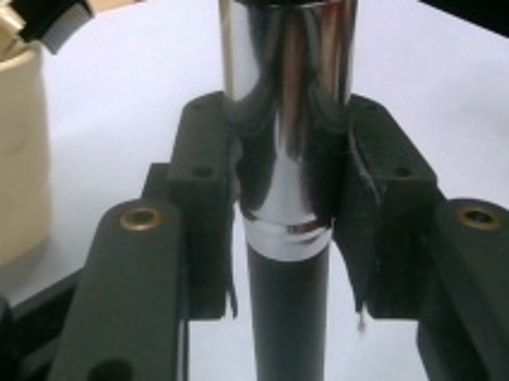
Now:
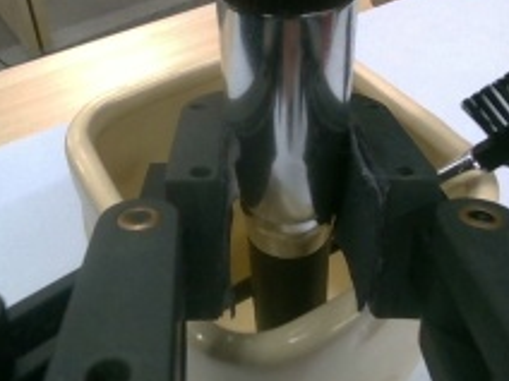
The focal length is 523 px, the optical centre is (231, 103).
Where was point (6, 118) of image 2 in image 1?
out of view
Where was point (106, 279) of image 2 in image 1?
on the gripper
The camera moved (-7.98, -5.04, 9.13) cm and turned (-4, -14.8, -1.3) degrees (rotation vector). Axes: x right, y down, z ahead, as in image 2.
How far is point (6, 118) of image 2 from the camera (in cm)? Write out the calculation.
Same point in image 1: out of view, so can't triangulate
Depth by eye ≈ 31.7 cm
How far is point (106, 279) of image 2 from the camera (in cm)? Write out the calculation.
Same point in image 1: it moves with the camera, so can't triangulate
Depth by eye ≈ 6.0 cm
